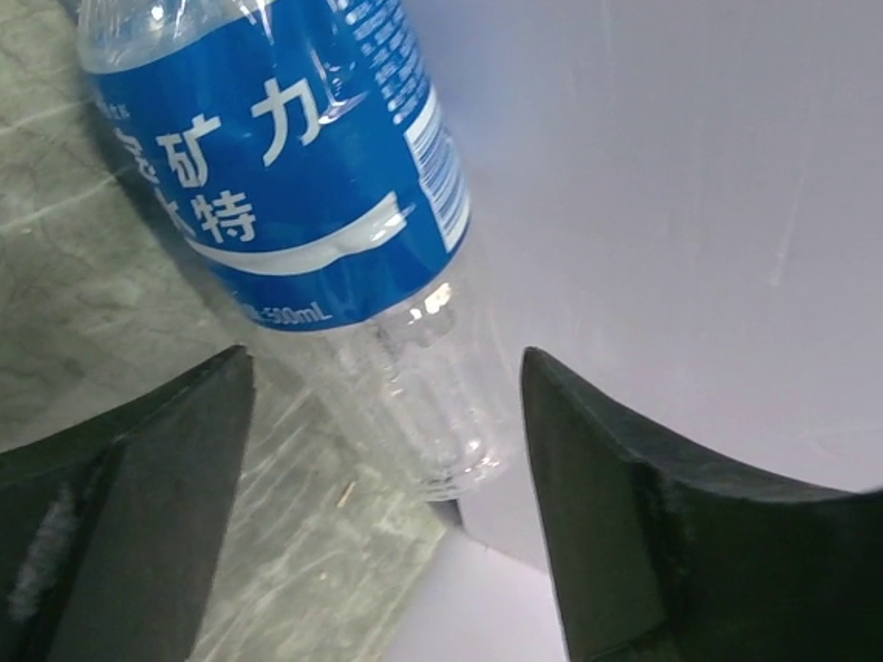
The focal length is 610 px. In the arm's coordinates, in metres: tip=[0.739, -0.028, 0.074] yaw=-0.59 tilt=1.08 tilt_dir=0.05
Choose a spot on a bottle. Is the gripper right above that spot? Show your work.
Bottle: pixel (248, 47)
Going straight down, the gripper lands at: (369, 359)
Gap right in the picture ≈ -0.035 m
Gap up in the picture ≈ 0.070 m
Picture right, in the arm's axes = (cos(yaw), sin(yaw)) = (cos(-0.59), sin(-0.59)) = (0.831, -0.556)
Picture up, in the arm's axes = (-sin(yaw), cos(yaw)) = (0.556, 0.831)
Move = gap right × picture right + gap up × picture up = -0.035 × (0.831, -0.556) + 0.070 × (0.556, 0.831) = (0.010, 0.078) m
Target = tip + move = (0.739, -0.028) + (0.010, 0.078) = (0.749, 0.050) m
Distance to move = √(0.010² + 0.078²) = 0.079 m
Lined up (within 0.02 m)? 0.079 ≥ 0.02, so no
